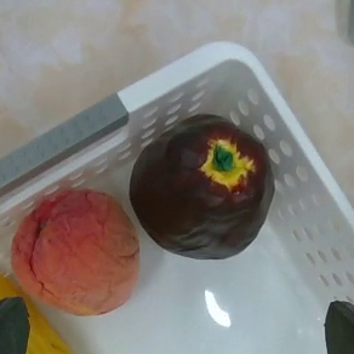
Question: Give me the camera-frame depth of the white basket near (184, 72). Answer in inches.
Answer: About 9.3 inches.

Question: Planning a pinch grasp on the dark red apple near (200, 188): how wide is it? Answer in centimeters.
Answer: Roughly 6.7 centimeters.

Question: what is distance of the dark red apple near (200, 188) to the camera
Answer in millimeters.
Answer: Somewhere near 233 millimeters.

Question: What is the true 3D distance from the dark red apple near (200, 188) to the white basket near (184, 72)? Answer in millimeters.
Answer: That's roughly 54 millimeters.

